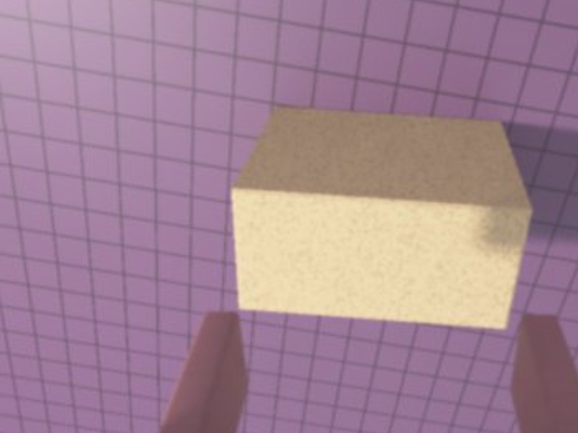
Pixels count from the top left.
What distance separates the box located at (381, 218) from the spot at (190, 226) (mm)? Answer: 101 mm.
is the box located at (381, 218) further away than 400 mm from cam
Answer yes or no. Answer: No.
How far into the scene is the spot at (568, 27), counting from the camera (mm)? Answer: 187 mm.
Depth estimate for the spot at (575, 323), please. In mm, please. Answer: 231 mm.
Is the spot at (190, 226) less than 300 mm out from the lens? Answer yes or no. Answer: Yes.
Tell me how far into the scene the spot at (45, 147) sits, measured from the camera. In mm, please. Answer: 232 mm.
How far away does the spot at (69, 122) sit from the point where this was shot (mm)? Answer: 226 mm.
